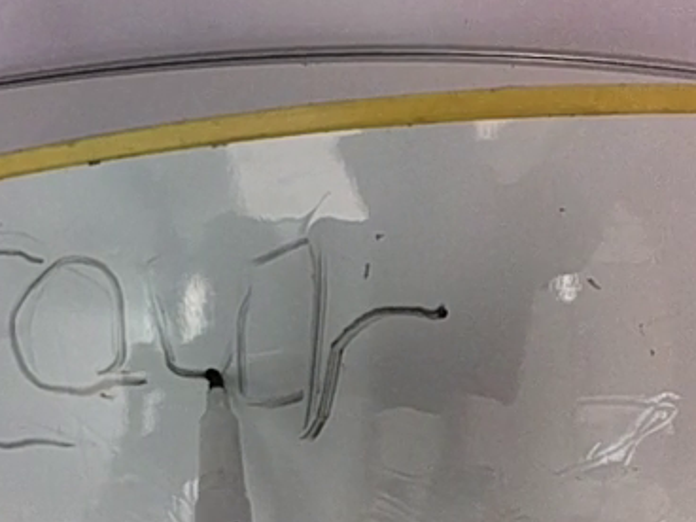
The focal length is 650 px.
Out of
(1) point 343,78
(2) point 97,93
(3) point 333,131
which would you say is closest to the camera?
(3) point 333,131

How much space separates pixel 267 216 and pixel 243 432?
1.87 inches

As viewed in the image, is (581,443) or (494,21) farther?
(494,21)

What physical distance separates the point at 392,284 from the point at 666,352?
0.194 ft

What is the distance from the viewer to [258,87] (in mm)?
507

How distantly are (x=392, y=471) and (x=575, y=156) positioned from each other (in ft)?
0.244

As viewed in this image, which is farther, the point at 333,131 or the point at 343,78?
the point at 343,78

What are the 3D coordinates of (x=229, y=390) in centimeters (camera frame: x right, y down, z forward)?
(-2.5, 2.7, 13.3)

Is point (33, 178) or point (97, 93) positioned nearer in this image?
point (33, 178)

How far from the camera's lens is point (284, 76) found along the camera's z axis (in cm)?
51.4

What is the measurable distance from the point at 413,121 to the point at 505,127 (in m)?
0.017

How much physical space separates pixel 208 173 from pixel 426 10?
1.509 ft

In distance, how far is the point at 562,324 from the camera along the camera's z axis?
12.4cm

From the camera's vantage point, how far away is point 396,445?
13.3cm

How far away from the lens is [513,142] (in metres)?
0.115

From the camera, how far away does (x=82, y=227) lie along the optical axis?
0.127 metres

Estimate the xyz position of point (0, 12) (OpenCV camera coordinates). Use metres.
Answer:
(-0.353, -0.272, 0.585)

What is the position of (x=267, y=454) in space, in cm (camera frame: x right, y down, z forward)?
(-1.7, 4.2, 13.6)

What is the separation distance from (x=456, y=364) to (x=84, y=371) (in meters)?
0.081

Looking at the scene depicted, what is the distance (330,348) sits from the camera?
129mm

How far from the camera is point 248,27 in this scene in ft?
1.858

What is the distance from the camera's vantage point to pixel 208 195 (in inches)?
4.83

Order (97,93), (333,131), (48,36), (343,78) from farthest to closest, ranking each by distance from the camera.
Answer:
1. (48,36)
2. (97,93)
3. (343,78)
4. (333,131)
